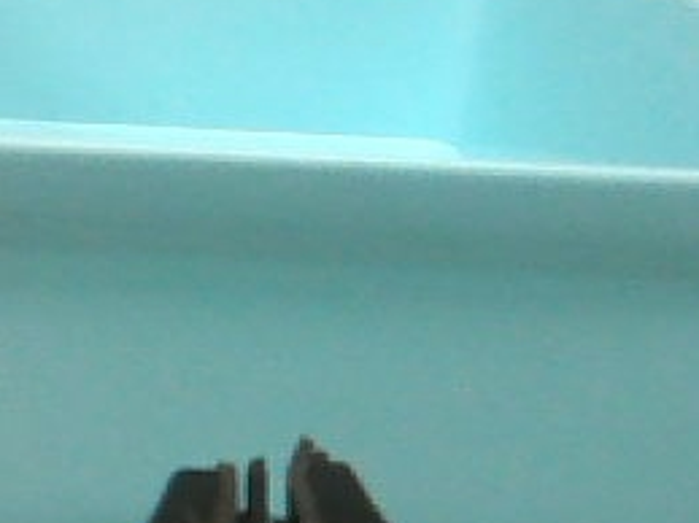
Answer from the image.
whats closer to the camera the spot at 47,249 or the spot at 608,55
Answer:
The spot at 47,249 is nearer.
Depth-wise, which is further back, the spot at 657,136 or the spot at 624,465?
Answer:
That's the spot at 657,136.
How far is the spot at 535,362 from me, looking through this camera?
Answer:
The depth is 18.4 centimetres.
Give me the depth of the spot at 403,93.
Answer:
48.5 centimetres or so.
Distance of the spot at 157,419 from the lens?
Answer:
18.5 centimetres from the camera.
what is distance between the spot at 157,419 and the spot at 403,93
Answer:
About 31.5 centimetres, straight-line.
Find the real distance, not the image one, between the spot at 657,136 and the spot at 608,55.
Answer:
Just about 4.4 centimetres.
Compute the norm of the vector from the spot at 47,249 to the spot at 535,362.
Answer:
Best guess: 6.8 centimetres.
